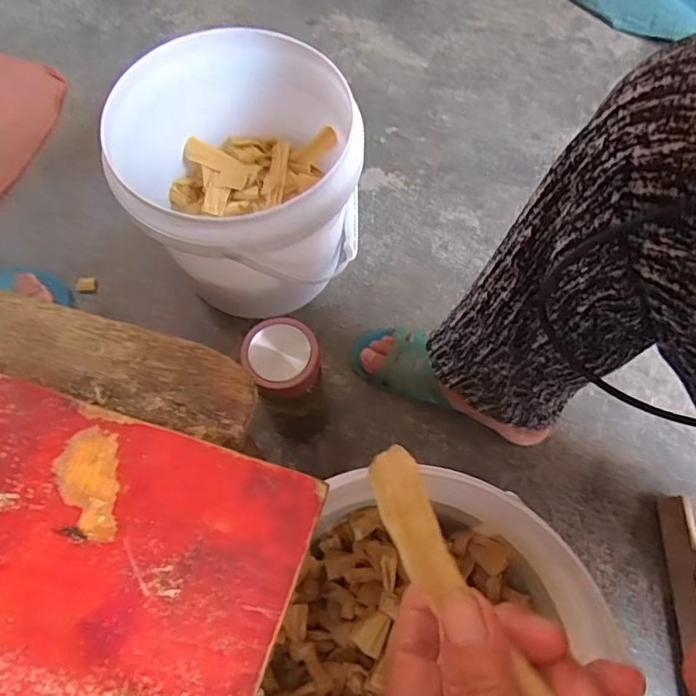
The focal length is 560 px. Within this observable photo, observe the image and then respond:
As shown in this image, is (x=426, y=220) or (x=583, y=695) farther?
(x=426, y=220)

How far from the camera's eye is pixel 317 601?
506 mm

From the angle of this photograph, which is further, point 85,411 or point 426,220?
point 426,220

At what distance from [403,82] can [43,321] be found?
79.2cm

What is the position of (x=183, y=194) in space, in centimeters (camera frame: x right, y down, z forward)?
(-20.3, -19.0, 68.8)

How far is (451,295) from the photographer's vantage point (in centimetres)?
72.0

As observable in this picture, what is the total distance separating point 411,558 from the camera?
24.0 centimetres

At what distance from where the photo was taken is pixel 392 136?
2.698 ft

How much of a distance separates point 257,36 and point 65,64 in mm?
454

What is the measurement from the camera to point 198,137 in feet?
2.203

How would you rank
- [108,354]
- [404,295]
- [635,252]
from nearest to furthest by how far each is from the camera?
[108,354] → [635,252] → [404,295]

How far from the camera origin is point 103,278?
72.2cm

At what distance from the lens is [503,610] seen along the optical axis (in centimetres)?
20.1

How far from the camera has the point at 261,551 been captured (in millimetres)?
181

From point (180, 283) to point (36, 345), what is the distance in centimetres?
51.8

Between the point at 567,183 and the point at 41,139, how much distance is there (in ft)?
2.507

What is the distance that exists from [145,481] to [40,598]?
0.149 ft

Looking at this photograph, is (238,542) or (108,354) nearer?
(238,542)

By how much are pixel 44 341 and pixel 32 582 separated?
91 mm

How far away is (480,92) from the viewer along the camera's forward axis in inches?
33.76

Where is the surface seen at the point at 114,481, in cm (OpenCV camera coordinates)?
(-7.9, 4.5, 19.0)

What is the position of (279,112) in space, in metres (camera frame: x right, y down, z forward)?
(-0.080, -0.275, 0.653)

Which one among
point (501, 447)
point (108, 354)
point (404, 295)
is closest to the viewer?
point (108, 354)
